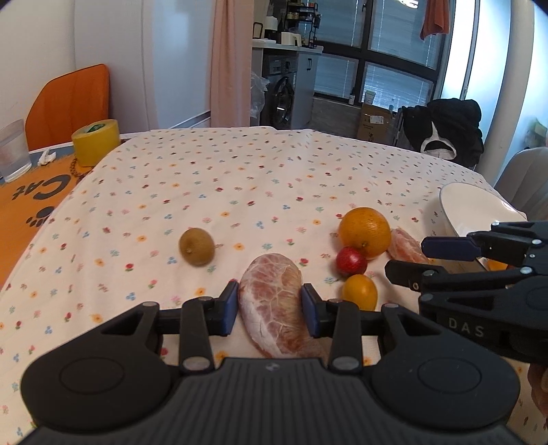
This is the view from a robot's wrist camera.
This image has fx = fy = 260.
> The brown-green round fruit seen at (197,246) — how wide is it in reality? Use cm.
about 2.5 cm
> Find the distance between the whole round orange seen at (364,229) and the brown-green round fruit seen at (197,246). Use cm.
about 12.2 cm
